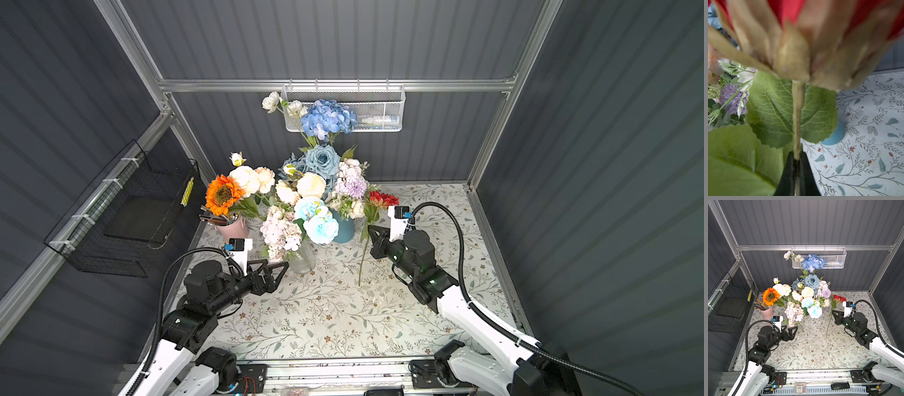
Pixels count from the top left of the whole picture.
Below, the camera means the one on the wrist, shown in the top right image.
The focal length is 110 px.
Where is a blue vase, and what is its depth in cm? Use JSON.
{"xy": [835, 137], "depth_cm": 32.4}
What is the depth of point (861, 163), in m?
0.28
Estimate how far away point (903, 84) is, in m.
0.36
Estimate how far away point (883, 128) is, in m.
0.31
